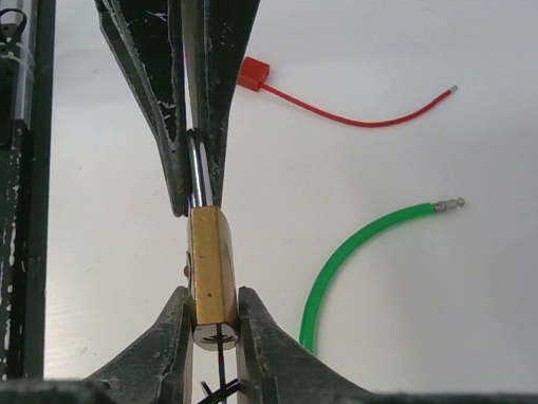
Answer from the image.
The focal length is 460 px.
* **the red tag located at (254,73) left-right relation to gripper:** right
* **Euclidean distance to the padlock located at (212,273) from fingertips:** 4 centimetres
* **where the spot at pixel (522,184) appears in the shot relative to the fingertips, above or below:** above
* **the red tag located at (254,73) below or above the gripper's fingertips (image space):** above
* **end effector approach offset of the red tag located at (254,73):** 40 centimetres
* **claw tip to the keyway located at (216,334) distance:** 4 centimetres
